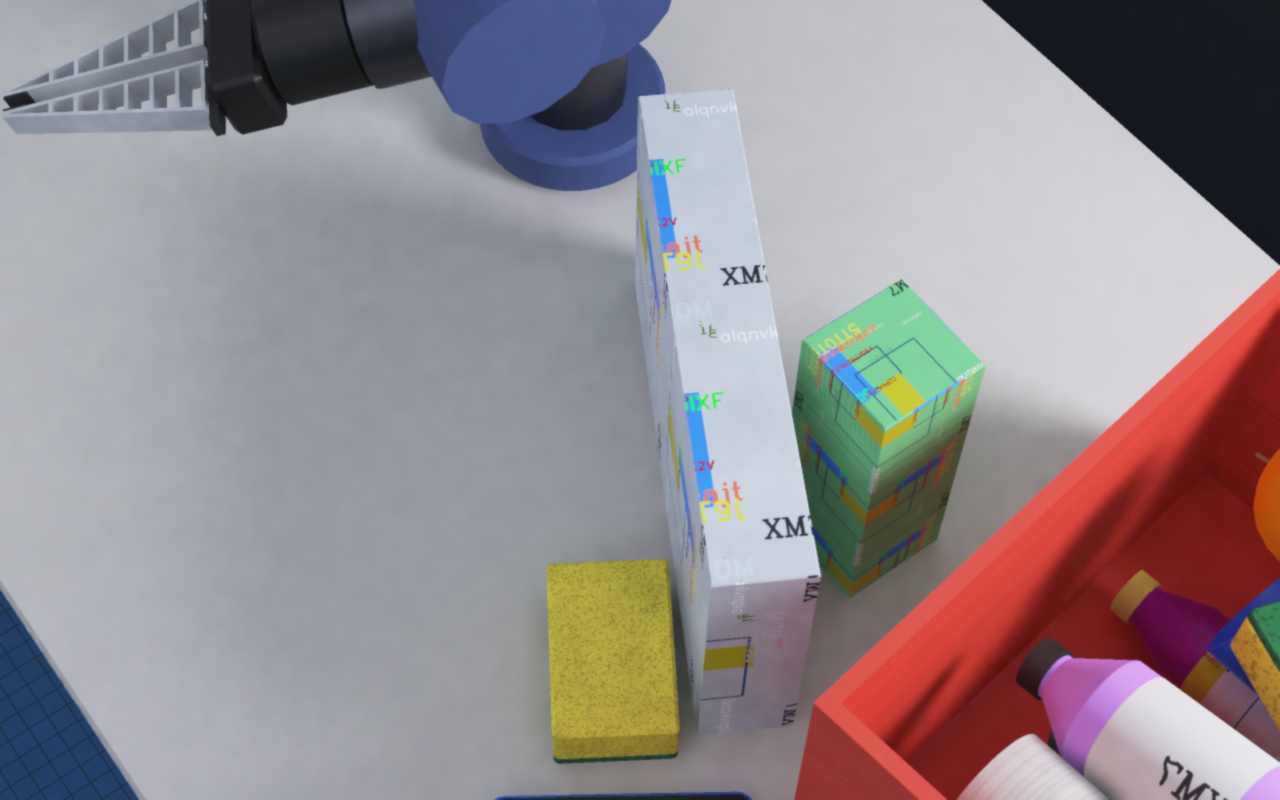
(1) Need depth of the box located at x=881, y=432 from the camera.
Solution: 42.5 inches
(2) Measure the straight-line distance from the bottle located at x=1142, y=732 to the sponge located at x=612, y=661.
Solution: 12.2 inches
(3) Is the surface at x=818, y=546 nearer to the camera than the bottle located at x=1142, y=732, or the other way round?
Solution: the bottle located at x=1142, y=732
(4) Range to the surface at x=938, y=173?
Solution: 55.6 inches
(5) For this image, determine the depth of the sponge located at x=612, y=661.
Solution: 46.2 inches
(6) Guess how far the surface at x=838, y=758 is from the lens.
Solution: 38.8 inches
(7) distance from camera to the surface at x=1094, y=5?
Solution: 63.5 inches
